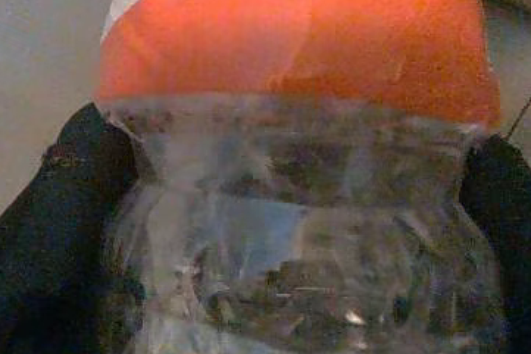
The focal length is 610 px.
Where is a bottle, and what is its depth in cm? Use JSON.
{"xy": [297, 81], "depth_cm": 6.2}
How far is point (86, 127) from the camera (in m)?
0.079
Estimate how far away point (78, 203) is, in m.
0.069
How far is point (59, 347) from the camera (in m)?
0.064
